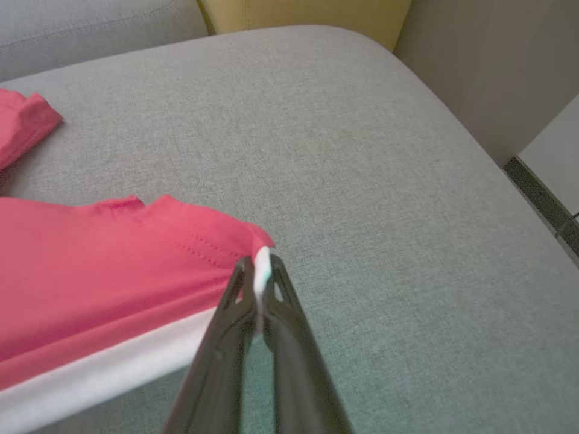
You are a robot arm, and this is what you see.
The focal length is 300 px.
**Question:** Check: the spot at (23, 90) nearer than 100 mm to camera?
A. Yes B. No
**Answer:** B. No

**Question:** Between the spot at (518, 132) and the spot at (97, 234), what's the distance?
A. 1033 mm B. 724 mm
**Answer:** B. 724 mm

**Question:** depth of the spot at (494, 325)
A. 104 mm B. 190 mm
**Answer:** B. 190 mm

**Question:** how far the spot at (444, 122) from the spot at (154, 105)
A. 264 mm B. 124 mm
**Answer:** A. 264 mm

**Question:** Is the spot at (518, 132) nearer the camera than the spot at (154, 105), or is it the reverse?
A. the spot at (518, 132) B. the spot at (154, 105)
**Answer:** B. the spot at (154, 105)

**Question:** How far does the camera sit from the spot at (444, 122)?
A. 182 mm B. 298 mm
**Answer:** B. 298 mm

